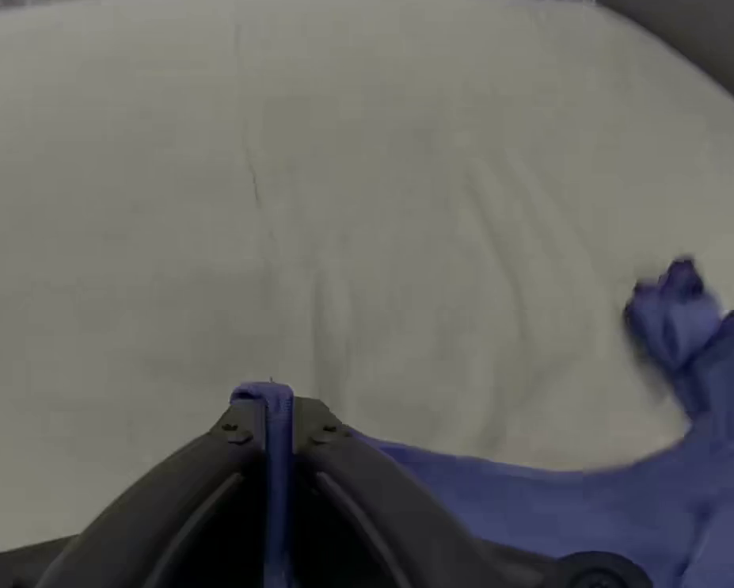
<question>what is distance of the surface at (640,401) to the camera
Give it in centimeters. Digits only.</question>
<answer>31.5</answer>
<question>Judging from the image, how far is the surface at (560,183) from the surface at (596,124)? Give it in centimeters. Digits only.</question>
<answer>19.0</answer>
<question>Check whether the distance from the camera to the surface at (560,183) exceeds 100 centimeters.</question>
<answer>Nope</answer>
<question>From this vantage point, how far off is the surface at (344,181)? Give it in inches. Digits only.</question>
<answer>16.4</answer>
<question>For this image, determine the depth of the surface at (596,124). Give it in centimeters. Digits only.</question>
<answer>56.7</answer>
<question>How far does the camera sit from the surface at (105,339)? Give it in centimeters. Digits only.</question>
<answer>28.2</answer>
